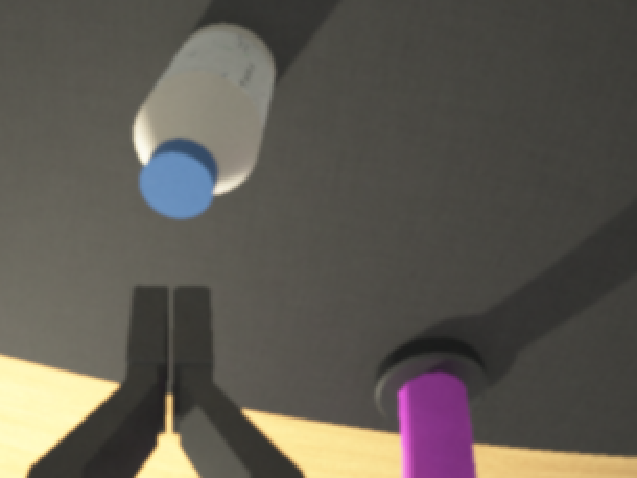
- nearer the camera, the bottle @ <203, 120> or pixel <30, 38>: the bottle @ <203, 120>
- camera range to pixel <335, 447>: 175.4 cm
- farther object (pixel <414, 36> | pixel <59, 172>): pixel <59, 172>
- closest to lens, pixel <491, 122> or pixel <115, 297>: pixel <491, 122>
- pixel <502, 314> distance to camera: 44.9 cm
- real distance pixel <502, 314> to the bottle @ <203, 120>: 29.2 cm
